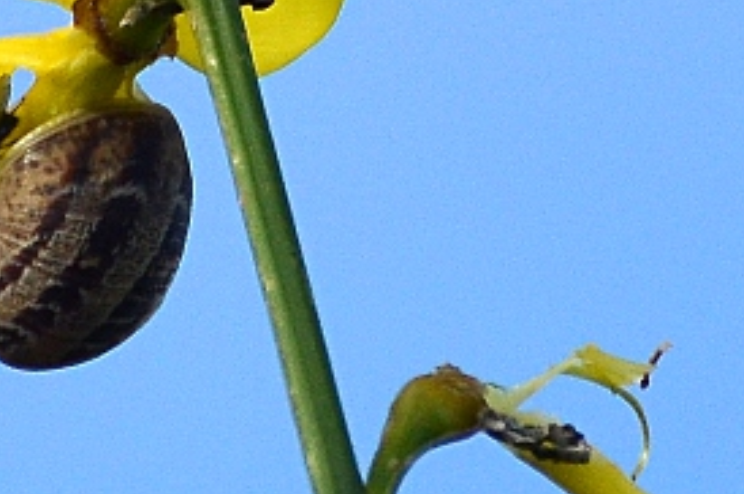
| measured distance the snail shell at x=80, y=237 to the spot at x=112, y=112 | 0.009 m |
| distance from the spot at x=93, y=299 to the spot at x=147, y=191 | 0.007 m |
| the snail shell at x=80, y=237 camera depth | 0.190 m |
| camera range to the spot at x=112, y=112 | 0.194 m |
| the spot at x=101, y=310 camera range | 0.193 m |
